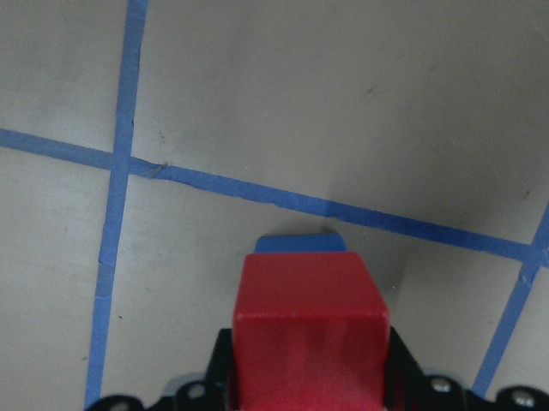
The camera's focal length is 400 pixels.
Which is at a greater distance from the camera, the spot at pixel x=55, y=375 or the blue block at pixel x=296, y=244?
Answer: The spot at pixel x=55, y=375 is the farther one.
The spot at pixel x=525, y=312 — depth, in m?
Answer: Approximately 0.231 m.
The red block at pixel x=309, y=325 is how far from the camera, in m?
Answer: The red block at pixel x=309, y=325 sits about 0.131 m away.
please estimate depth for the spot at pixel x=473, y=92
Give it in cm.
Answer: It's 20.1 cm away.
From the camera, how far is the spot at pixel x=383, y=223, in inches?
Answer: About 8.7 in.
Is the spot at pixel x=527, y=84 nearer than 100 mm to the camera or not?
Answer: no
